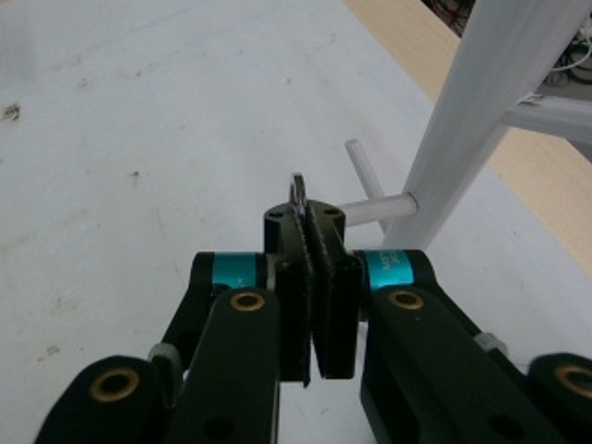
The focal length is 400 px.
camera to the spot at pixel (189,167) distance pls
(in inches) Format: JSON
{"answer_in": 12.7}

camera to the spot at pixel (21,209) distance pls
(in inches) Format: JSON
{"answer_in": 12.2}

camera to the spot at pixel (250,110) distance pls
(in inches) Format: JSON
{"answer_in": 13.6}

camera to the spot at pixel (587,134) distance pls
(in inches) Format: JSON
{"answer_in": 3.7}

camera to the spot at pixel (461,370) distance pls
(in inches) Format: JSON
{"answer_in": 2.3}

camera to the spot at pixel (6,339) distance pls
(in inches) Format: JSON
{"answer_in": 10.4}

